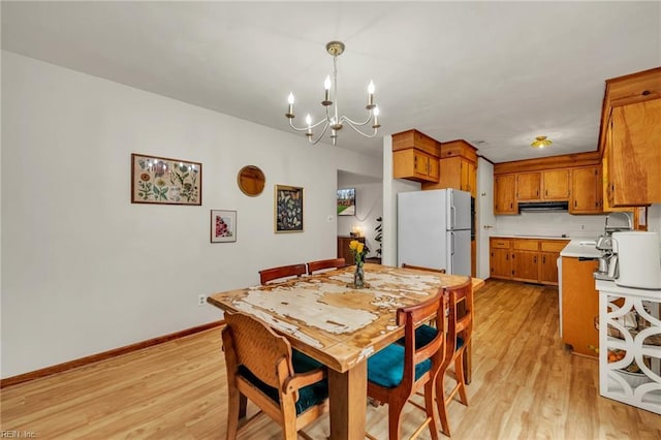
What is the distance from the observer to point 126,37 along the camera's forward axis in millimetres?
1870

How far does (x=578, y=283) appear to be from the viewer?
8.53 ft

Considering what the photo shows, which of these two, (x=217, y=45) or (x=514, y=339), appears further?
(x=514, y=339)

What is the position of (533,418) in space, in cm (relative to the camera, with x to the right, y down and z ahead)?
(125, 122, 175)

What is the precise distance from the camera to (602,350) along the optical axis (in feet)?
6.61

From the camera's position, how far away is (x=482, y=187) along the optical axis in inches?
205

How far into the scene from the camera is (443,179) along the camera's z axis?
4.33 m

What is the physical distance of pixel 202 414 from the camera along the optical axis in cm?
179

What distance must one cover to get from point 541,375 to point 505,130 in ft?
9.33

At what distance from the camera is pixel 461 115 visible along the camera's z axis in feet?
10.3

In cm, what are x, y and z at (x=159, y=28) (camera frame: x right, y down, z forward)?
(-107, -120, 177)

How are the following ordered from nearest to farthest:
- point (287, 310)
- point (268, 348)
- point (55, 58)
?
point (268, 348), point (287, 310), point (55, 58)

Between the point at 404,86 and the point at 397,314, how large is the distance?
204cm

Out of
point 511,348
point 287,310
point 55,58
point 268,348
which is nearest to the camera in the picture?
point 268,348

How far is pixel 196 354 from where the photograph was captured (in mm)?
2562

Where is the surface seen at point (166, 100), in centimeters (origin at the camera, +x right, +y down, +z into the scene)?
(-162, -118, 280)

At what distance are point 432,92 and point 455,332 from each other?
2090 mm

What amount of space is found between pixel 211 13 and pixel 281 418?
2106 mm

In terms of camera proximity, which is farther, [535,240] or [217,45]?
[535,240]

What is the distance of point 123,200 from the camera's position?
2.54m

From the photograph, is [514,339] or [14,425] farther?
[514,339]

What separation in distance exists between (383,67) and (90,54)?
2.16 metres

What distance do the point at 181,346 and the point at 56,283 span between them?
3.69ft
